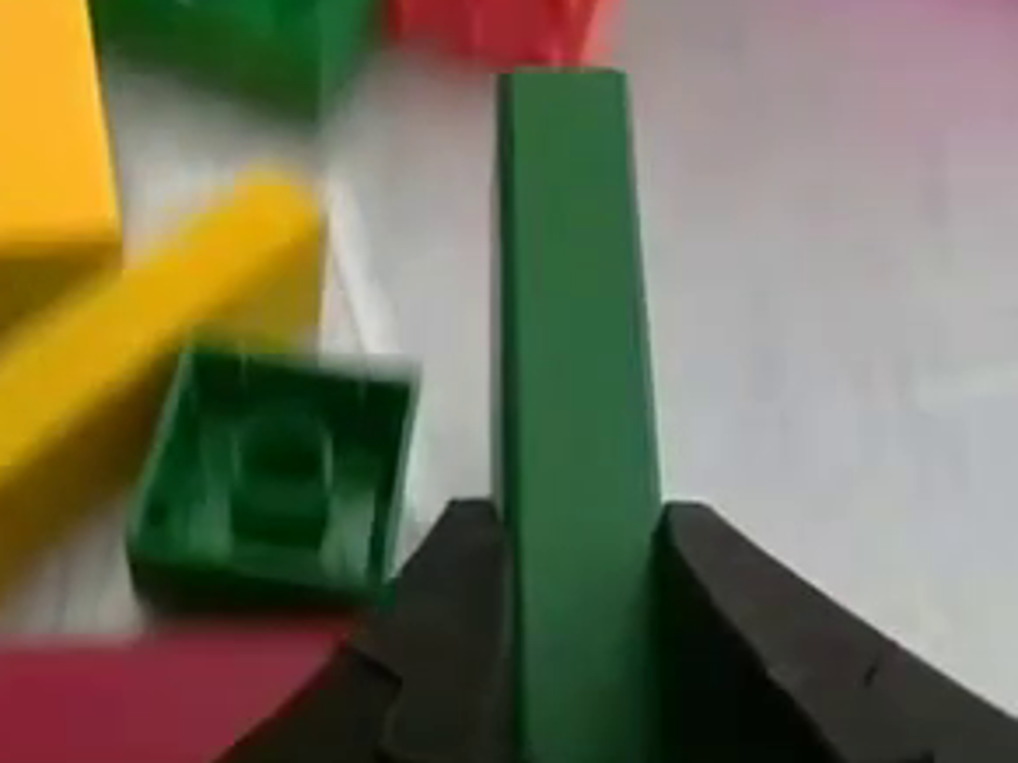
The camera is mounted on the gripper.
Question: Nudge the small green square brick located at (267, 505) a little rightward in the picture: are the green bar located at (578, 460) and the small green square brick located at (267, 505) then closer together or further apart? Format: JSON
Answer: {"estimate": "closer together"}

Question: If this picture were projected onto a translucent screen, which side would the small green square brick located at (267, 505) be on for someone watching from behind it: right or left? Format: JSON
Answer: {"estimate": "right"}

